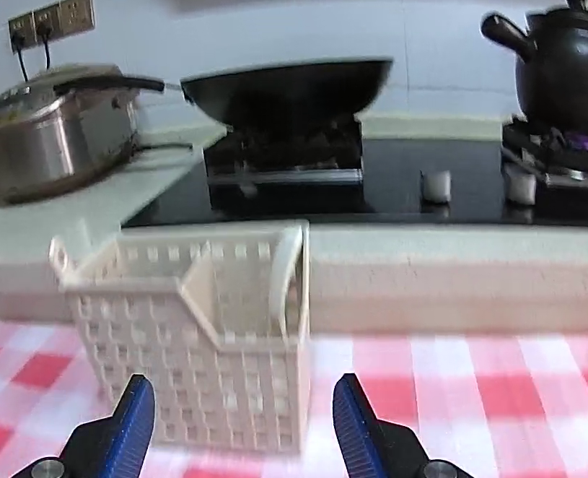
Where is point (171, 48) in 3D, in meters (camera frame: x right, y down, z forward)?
(-0.254, -0.420, 0.880)

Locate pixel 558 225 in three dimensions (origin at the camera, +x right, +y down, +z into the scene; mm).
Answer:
(280, -20, 412)

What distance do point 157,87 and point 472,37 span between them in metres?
0.632

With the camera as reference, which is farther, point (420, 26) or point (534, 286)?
point (420, 26)

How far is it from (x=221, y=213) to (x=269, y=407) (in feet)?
0.862

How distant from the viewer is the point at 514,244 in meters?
0.378

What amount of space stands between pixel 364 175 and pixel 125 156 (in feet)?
1.573

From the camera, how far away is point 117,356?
0.264 metres

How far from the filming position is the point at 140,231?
457 millimetres

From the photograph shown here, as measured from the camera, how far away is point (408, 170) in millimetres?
595

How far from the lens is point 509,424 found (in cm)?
29.9

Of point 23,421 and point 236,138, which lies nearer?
point 23,421

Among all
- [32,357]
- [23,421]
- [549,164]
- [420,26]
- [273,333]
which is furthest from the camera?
[420,26]

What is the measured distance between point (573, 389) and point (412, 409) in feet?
0.509

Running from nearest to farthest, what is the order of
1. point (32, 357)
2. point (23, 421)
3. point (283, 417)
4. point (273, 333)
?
point (283, 417) < point (273, 333) < point (23, 421) < point (32, 357)

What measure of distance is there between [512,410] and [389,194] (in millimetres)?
276

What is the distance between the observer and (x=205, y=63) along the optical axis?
88.9 cm

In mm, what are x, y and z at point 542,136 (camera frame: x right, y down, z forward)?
(367, -156, 571)

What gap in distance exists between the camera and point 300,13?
2.723 ft

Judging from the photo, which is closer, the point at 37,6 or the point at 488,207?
the point at 488,207

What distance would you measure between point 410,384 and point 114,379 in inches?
9.39

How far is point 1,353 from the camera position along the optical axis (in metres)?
0.416

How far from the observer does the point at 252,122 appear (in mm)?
580
